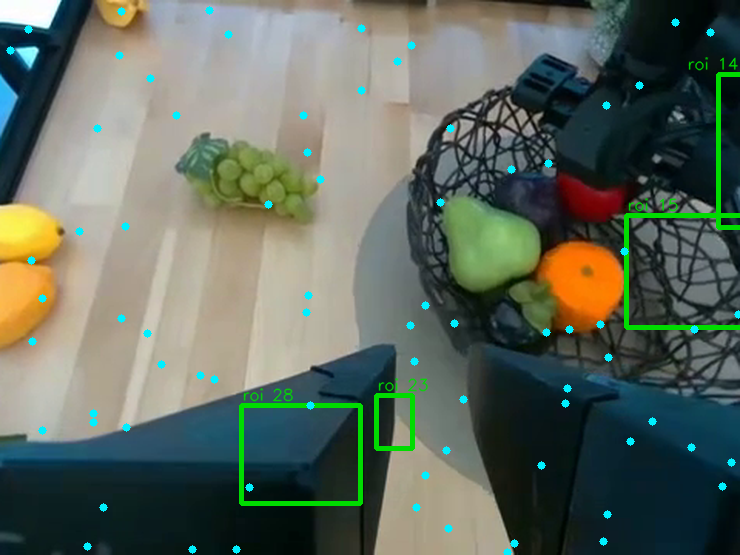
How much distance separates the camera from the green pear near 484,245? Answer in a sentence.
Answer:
The depth is 40.0 cm.
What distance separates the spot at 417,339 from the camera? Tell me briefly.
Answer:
Close to 44.1 cm.
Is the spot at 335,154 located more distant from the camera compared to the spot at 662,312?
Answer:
yes
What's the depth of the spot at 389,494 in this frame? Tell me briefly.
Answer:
38.3 cm or so.
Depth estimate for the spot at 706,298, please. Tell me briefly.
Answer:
46.4 cm, roughly.
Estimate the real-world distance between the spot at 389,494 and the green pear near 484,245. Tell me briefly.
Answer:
Straight line: 20.9 cm.
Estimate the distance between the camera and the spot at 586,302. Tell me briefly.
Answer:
Depth: 38.7 cm.
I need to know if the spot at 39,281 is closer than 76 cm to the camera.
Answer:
yes
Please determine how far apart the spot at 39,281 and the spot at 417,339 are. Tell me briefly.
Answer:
About 32.2 cm.
